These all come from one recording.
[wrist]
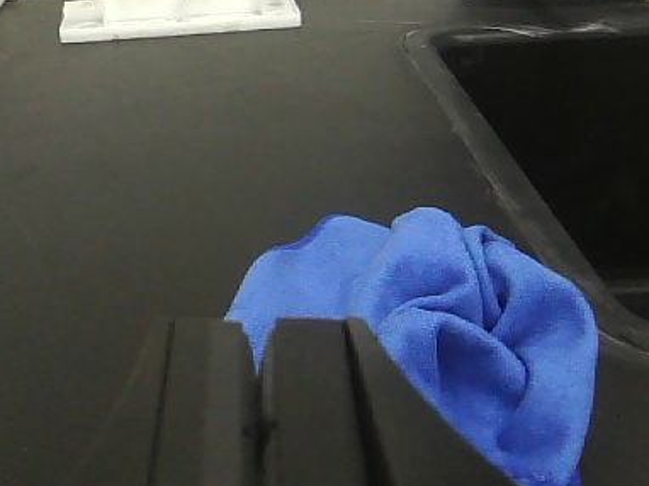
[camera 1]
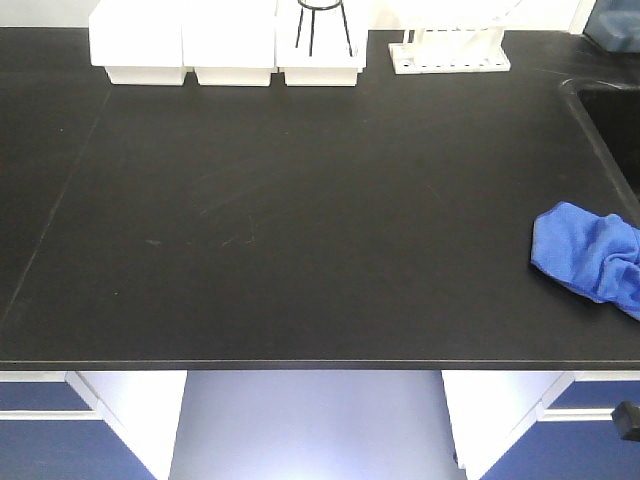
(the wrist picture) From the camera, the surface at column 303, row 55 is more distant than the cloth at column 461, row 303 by 0.359m.
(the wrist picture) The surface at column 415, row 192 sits 0.493m from the camera.
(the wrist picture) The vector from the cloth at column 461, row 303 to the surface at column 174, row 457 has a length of 0.251m.
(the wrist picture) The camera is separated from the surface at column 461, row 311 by 0.329m.
